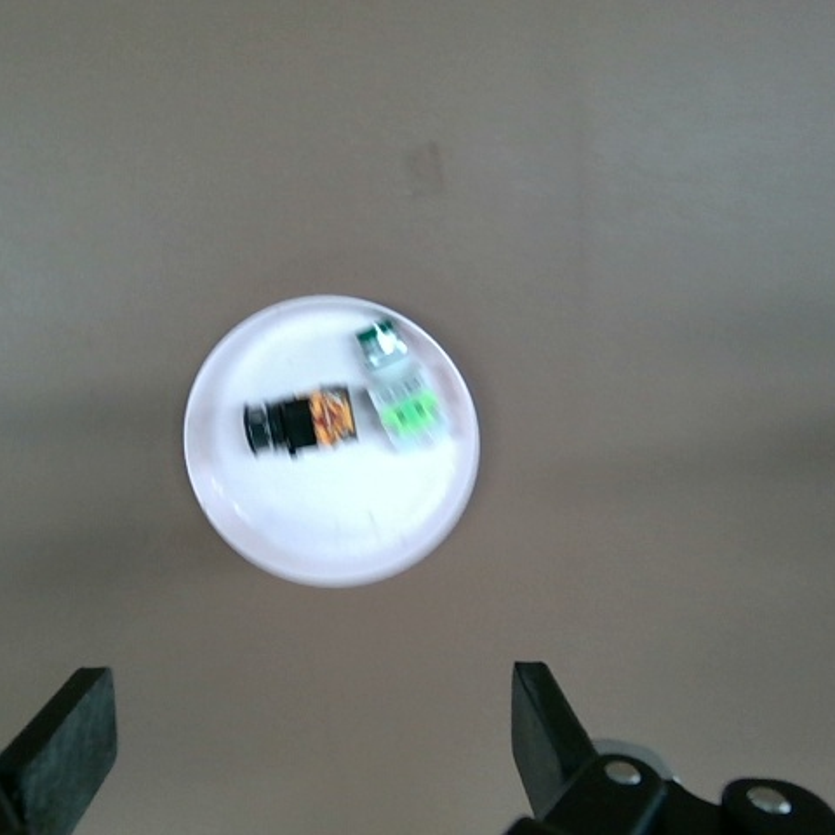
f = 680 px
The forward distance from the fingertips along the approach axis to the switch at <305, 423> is 25.1 centimeters.
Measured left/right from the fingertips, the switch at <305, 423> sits 2.3 centimeters left.
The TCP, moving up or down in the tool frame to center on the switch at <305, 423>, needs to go 4.1 centimeters up.
